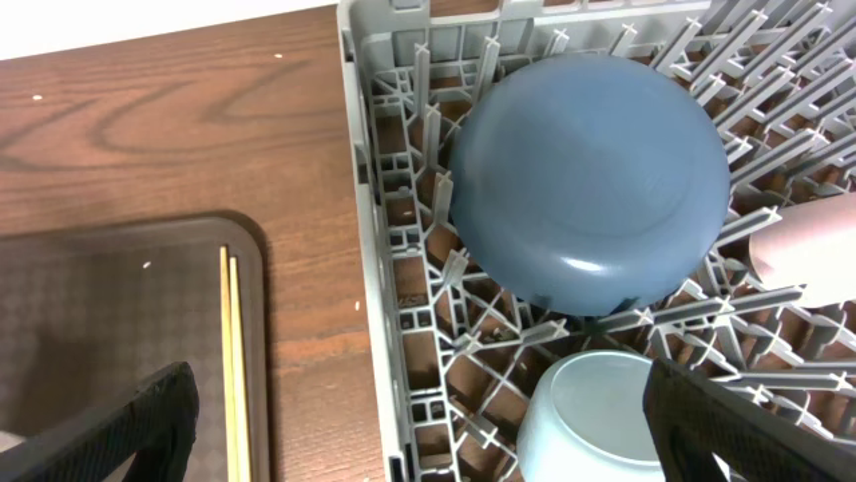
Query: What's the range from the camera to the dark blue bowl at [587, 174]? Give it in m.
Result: 0.279 m
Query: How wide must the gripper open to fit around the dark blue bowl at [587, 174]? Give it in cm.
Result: 18.1 cm
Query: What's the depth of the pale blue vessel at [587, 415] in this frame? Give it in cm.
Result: 23.6 cm
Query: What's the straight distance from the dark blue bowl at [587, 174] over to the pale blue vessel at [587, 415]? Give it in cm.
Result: 14.5 cm
